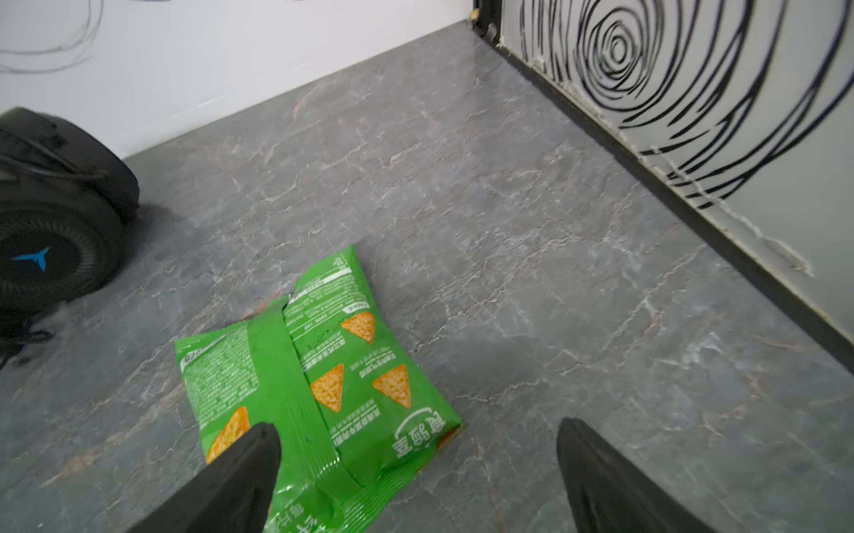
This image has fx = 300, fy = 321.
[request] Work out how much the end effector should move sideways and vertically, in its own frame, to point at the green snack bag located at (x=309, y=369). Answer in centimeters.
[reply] left 5.3, down 2.4
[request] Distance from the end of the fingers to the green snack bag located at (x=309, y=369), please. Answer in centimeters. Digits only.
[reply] 7.7
